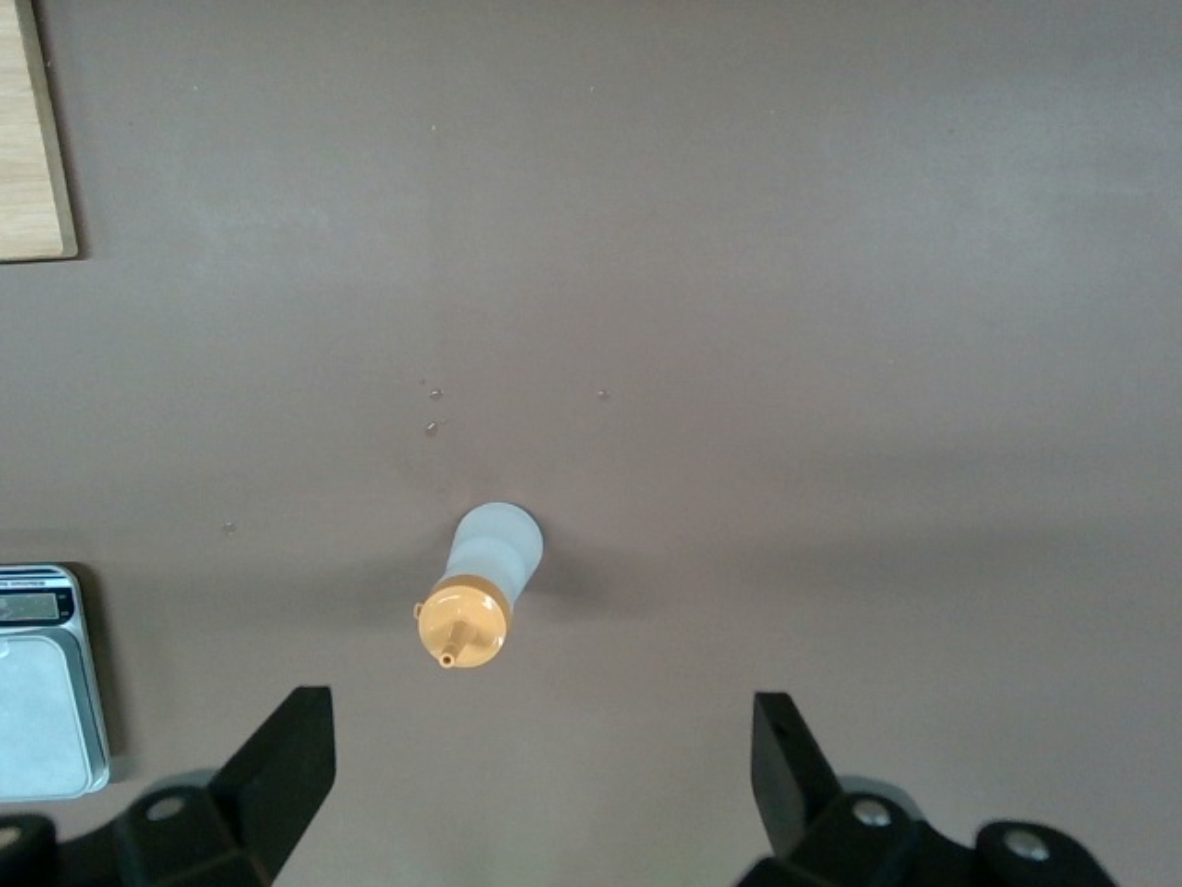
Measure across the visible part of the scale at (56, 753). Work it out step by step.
Physical span: about 19.5 cm
Edge pixels: (54, 566), (54, 797)
Span in pixels = 797 - 566 = 231 px
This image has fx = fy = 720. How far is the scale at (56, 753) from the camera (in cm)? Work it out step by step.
Depth = focal length * physical span / span in pixels = 720 * 19.5 / 231 = 60.8 cm
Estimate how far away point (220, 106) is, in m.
0.521
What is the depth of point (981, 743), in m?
0.612
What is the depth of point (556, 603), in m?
0.592
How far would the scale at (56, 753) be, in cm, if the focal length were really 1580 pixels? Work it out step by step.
Depth = focal length * physical span / span in pixels = 1580 * 19.5 / 231 = 133.4 cm
